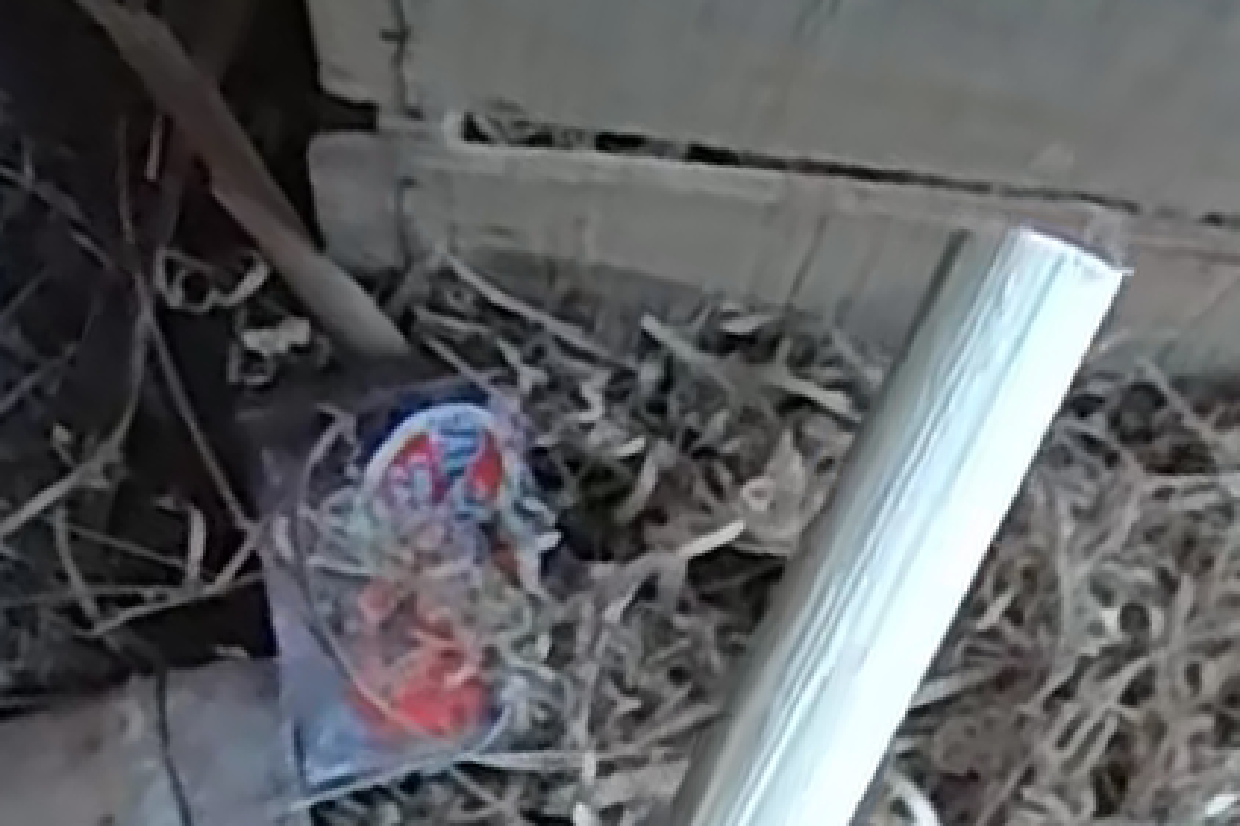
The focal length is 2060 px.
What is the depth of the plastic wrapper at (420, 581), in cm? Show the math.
Edge pixels: (394, 364), (394, 779)
Physical size ≈ 9.4 cm
Size in pixels = 779 - 364 = 415 px
Depth = focal length × physical size / size in pixels = 2060 × 9.4 / 415 = 46.7 cm
